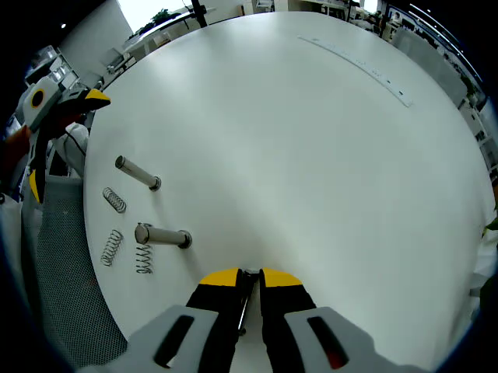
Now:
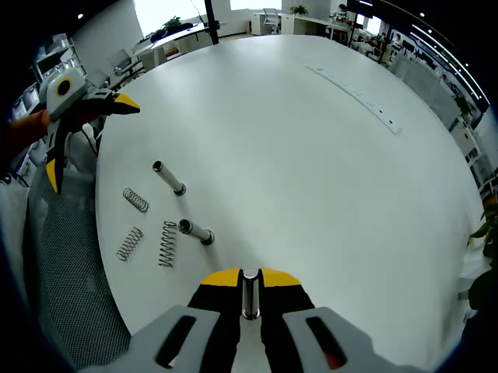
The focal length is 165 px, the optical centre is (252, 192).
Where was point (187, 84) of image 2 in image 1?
[170, 68]
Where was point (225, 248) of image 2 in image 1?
[205, 250]
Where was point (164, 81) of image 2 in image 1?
[149, 70]
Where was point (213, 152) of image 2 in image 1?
[191, 136]
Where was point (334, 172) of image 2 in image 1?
[342, 150]
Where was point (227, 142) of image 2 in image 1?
[207, 123]
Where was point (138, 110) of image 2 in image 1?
[108, 102]
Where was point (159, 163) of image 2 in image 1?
[120, 158]
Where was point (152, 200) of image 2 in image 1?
[130, 199]
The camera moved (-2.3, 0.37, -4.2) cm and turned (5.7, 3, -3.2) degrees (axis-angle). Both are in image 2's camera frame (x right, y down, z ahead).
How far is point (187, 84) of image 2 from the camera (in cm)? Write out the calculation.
Match in image 1: (170, 68)
Lens distortion: too large to triangulate
Estimated depth ≈ 32.0 cm
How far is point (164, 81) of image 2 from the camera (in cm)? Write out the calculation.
Match in image 1: (149, 70)
Lens distortion: too large to triangulate
Estimated depth ≈ 34.9 cm
